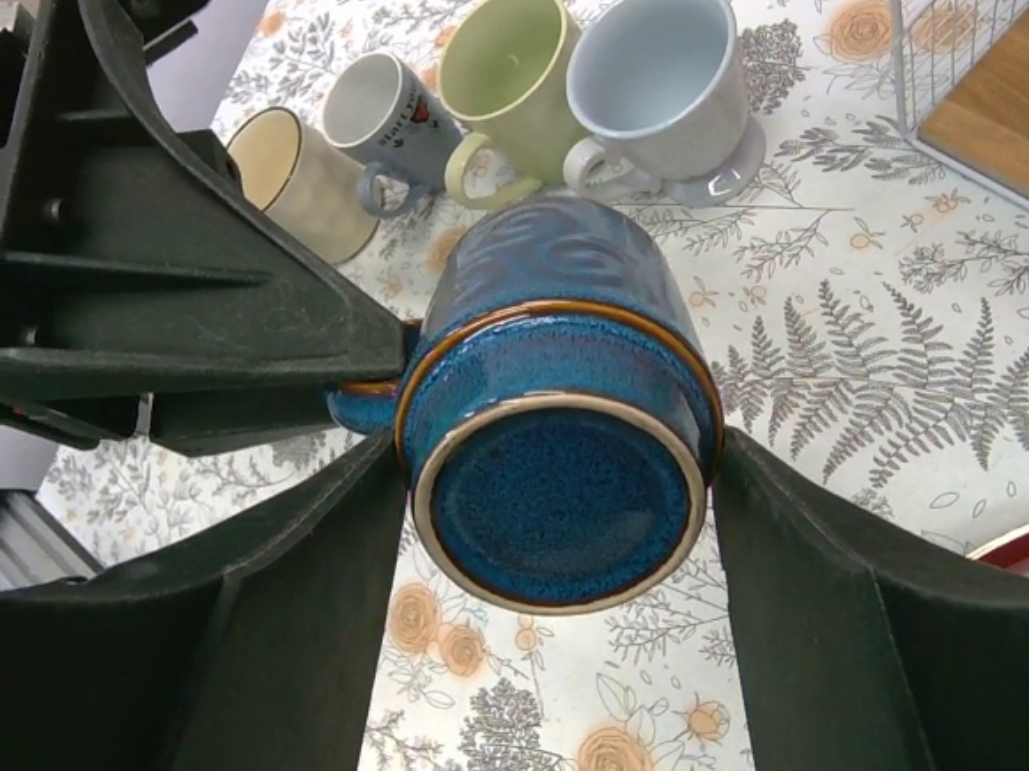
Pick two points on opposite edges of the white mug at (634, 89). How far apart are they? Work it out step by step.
True size ≈ 8.7 cm
Opposite edges: (567, 87), (745, 94)
Size in the image = √((745 − 567)² + (94 − 87)²) = 178 px
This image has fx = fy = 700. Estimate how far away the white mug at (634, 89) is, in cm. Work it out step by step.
Depth = focal length × true size ÷ size in the image = 700 × 8.7 ÷ 178 = 34.2 cm
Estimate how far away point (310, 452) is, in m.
0.50
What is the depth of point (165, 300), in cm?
14.9
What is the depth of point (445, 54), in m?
0.41
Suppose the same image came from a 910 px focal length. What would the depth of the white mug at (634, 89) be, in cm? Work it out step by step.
Depth = focal length × true size ÷ size in the image = 910 × 8.7 ÷ 178 = 44.5 cm
